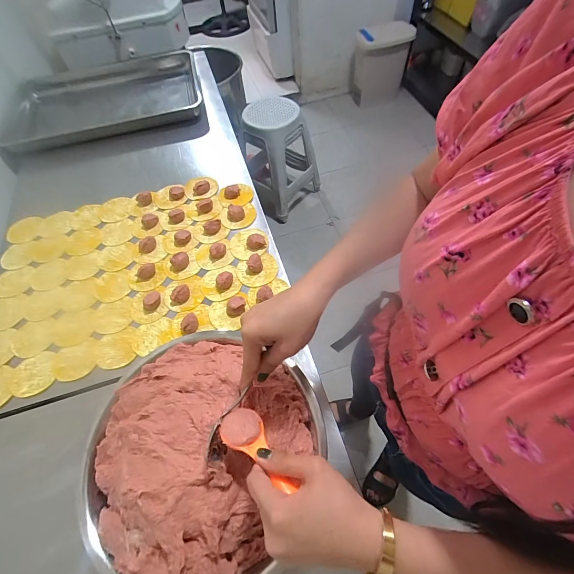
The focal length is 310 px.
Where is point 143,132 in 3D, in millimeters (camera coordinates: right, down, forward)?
(-430, -461, 938)

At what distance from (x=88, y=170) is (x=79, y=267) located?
42.4cm

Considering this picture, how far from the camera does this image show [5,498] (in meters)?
0.465

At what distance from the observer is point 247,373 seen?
321 mm

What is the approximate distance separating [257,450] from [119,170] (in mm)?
969

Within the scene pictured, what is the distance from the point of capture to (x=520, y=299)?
179mm

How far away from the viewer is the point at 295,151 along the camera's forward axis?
162.4 cm

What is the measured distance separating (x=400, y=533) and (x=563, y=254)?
0.241 metres

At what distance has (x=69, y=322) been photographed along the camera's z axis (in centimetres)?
61.2

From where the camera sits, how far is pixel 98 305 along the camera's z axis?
62.8 centimetres

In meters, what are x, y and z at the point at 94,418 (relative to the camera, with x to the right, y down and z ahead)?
(-0.329, 0.224, 0.537)

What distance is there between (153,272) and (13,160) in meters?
0.642

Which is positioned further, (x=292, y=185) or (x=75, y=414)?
(x=292, y=185)

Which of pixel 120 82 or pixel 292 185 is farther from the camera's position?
pixel 292 185

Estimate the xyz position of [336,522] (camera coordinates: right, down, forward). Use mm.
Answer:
(39, 185, 247)

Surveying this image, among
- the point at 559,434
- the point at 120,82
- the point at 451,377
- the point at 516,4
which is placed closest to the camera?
the point at 559,434

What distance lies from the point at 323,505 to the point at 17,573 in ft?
1.545

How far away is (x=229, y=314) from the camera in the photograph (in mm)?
577

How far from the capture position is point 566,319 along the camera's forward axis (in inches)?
6.19

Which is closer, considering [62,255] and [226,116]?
[62,255]

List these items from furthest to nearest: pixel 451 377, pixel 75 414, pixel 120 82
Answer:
pixel 120 82
pixel 75 414
pixel 451 377

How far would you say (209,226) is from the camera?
698 mm

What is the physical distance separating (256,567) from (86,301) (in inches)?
21.65
